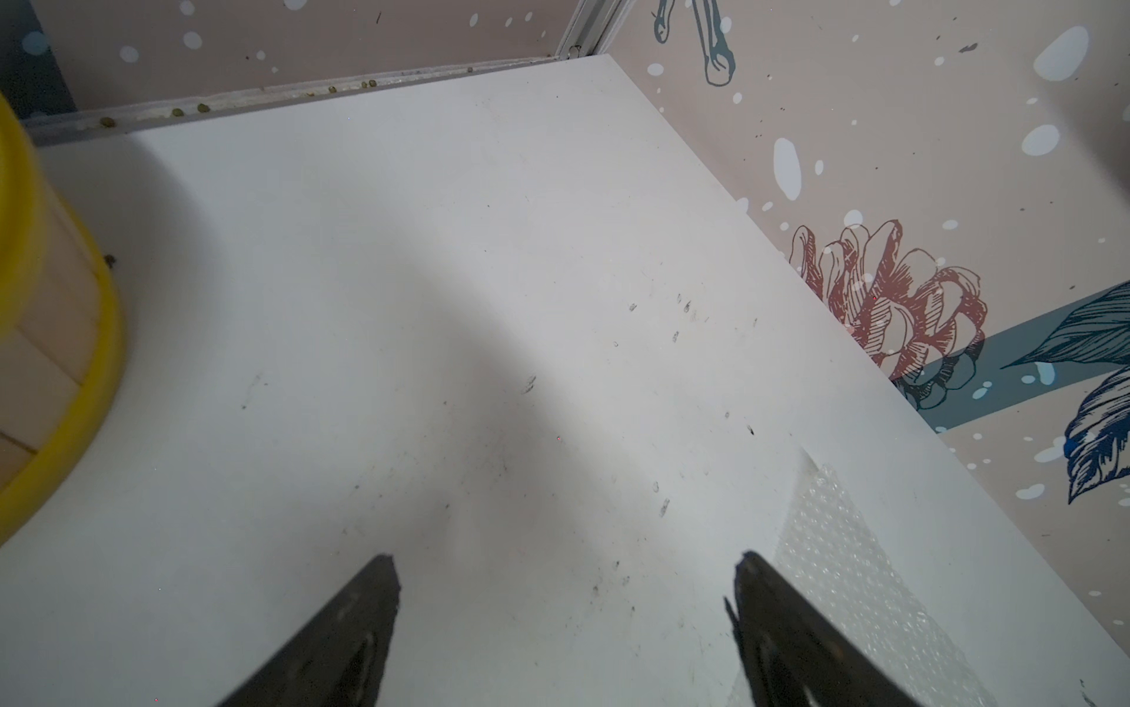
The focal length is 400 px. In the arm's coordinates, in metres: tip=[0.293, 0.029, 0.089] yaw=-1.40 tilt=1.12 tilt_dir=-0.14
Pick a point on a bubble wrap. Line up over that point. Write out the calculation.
Bubble wrap: at (833, 561)
Going straight down, the gripper lands at: (454, 585)
Error right in the picture ≈ 0.263 m
Error up in the picture ≈ 0.020 m
Picture right, in the arm's axes = (cos(yaw), sin(yaw)) = (cos(-1.40), sin(-1.40)) = (0.170, -0.985)
Picture up, in the arm's axes = (-sin(yaw), cos(yaw)) = (0.985, 0.170)
Move = error right × picture right + error up × picture up = 0.263 × (0.170, -0.985) + 0.020 × (0.985, 0.170) = (0.064, -0.256) m
Goal = tip + move = (0.293, 0.029) + (0.064, -0.256) = (0.357, -0.227) m
Distance to move = √(0.064² + (-0.256)²) = 0.264 m
Lined up before the move (within 0.02 m)? 0.264 ≥ 0.02, so no
